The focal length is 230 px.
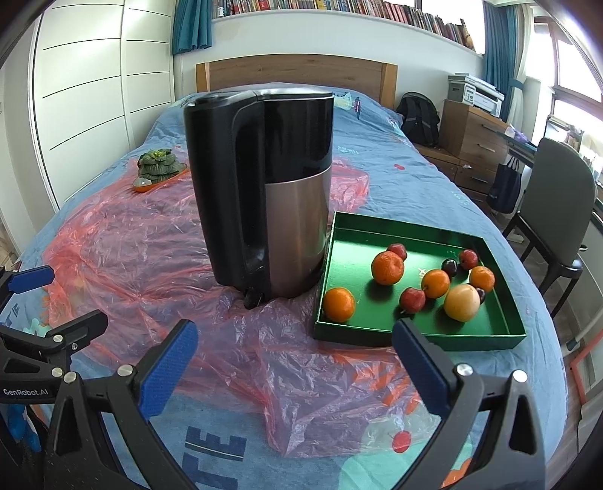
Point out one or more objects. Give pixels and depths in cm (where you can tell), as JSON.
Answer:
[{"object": "yellow fruit", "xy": [462, 302], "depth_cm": 22.8}, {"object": "green tray", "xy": [501, 332]}]

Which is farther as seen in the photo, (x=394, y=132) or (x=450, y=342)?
(x=394, y=132)

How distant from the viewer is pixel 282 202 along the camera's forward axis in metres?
0.20

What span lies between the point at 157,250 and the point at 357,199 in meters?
0.39

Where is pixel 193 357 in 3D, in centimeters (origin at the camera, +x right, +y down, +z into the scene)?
(-10.3, 10.7, 20.4)

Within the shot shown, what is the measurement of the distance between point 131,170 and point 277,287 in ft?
2.35

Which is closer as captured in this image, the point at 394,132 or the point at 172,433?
the point at 172,433

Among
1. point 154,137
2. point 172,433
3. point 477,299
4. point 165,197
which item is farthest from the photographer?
point 154,137

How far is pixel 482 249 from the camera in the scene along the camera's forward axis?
0.32m

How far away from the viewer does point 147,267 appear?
30.7 cm

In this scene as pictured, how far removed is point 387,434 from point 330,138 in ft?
0.92

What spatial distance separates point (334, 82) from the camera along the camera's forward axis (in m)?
1.34

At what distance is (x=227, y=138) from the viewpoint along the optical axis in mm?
116

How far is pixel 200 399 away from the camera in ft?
0.58

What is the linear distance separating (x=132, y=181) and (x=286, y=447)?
0.75m

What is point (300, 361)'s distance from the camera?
0.660 feet

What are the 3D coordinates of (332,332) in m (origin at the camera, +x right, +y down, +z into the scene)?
(0.038, 0.081, 0.224)

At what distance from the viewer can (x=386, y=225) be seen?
370mm
